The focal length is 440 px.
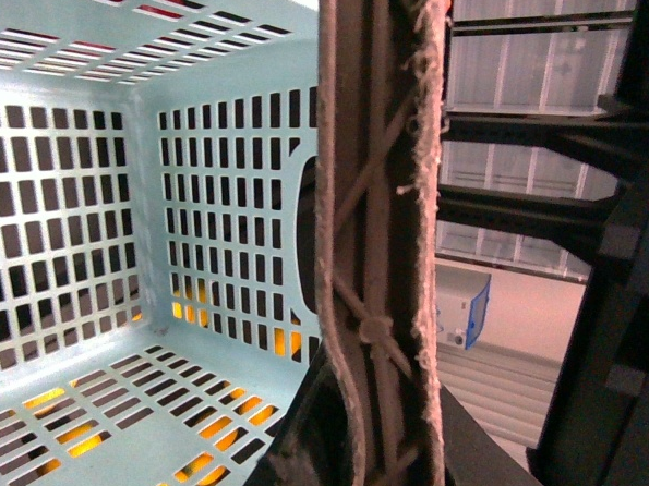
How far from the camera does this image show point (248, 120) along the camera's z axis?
29.9cm

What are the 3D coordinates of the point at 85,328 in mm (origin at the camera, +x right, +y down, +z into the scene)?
(-185, 66, 331)

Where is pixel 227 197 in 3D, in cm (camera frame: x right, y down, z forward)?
(-7.2, -3.3, 32.3)

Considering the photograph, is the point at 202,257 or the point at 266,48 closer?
the point at 266,48

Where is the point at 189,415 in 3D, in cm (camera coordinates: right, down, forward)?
(-9.3, 11.9, 29.3)

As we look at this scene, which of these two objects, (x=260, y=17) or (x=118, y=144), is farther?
(x=118, y=144)

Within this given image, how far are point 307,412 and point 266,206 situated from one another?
0.241 m

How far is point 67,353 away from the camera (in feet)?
1.051

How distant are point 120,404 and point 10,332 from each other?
88 mm

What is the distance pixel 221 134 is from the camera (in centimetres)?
31.3

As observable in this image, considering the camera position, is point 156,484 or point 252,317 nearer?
point 156,484

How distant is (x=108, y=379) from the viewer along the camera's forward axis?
1.040 feet

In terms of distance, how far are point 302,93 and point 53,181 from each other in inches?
7.20

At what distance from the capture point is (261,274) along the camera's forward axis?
321 millimetres

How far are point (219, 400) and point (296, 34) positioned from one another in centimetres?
24.5

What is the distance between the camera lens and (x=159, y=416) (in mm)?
288

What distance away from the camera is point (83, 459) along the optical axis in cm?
25.0

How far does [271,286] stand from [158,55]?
0.165 meters

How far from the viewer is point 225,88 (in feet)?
0.968

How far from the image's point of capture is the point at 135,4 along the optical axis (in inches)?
7.13

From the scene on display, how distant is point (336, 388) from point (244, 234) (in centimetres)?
25.2
